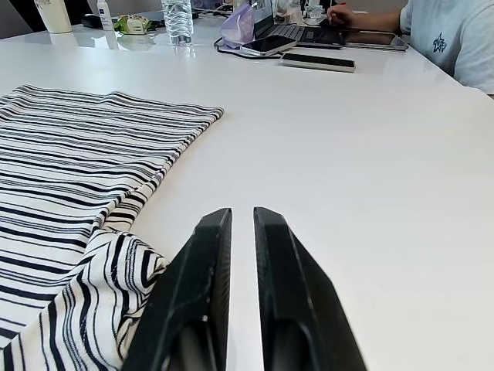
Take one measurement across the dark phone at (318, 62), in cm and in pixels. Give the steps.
Physical span: about 15.7 cm
Edges: (281, 58), (354, 67)
Span in the image = sqrt((354 - 281)^2 + (67 - 58)^2) = 74 px
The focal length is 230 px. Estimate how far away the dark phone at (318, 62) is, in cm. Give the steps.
Distance = focal length * physical span / span in the image = 230 * 15.7 / 74 = 48.8 cm
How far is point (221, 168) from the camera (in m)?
0.237
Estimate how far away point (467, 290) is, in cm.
14.9
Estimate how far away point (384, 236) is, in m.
0.179
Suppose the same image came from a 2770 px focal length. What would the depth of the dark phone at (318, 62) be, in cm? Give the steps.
Distance = focal length * physical span / span in the image = 2770 * 15.7 / 74 = 587.7 cm
